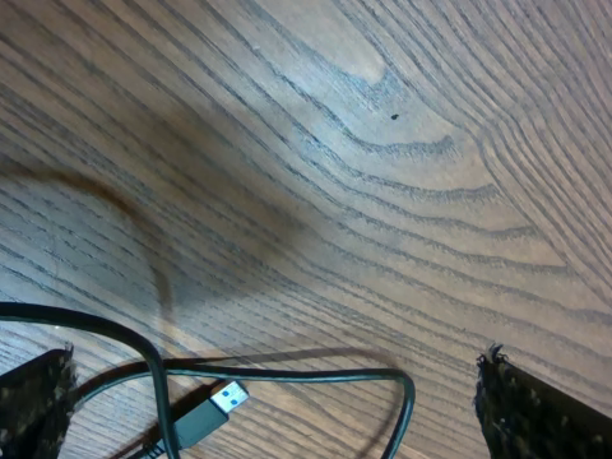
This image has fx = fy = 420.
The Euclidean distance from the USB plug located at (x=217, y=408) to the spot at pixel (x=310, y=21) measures 150 mm.
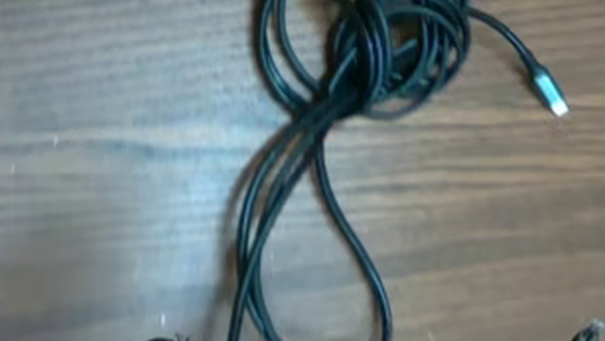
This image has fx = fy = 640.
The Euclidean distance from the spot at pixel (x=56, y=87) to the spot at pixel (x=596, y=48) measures 292 mm.
